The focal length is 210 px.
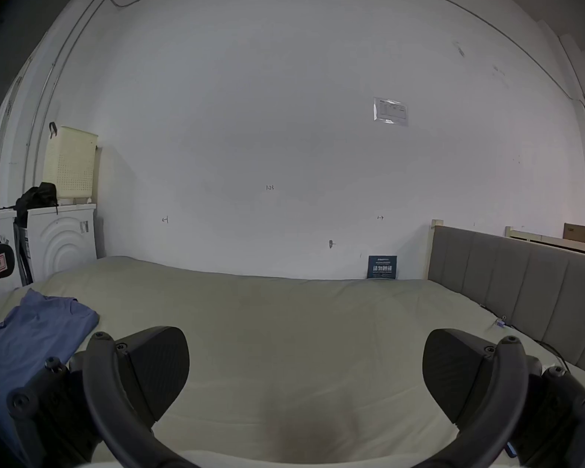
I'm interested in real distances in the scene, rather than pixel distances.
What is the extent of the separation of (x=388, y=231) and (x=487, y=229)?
33.78 inches

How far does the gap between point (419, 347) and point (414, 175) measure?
95.3cm

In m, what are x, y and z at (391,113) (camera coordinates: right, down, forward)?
(0.568, -0.700, 1.000)

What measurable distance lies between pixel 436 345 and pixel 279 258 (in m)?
1.063

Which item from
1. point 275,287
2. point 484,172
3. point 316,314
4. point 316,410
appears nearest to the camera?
point 316,410

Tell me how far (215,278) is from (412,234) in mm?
1107

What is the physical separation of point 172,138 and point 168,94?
32.8cm

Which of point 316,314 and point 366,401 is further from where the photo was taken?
point 316,314

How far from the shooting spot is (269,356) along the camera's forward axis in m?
0.461

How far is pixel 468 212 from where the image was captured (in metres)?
1.058

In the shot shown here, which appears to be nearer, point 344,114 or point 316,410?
point 316,410

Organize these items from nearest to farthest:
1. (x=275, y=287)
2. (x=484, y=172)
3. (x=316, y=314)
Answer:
1. (x=316, y=314)
2. (x=275, y=287)
3. (x=484, y=172)

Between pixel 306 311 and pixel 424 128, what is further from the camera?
pixel 424 128

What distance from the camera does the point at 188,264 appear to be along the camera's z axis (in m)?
1.141

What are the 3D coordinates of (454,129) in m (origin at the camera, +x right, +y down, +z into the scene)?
(1.050, -0.684, 0.985)

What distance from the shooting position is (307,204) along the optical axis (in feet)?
3.562

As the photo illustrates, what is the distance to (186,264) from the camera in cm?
114.2

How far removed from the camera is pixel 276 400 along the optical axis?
327 millimetres

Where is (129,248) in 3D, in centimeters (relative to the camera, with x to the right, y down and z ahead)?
(-109.8, 10.9, 114.7)

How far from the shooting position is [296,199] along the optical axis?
1083 mm

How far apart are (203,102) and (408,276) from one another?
5.268 feet

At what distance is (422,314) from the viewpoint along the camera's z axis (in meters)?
0.613

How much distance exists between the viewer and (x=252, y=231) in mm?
1109
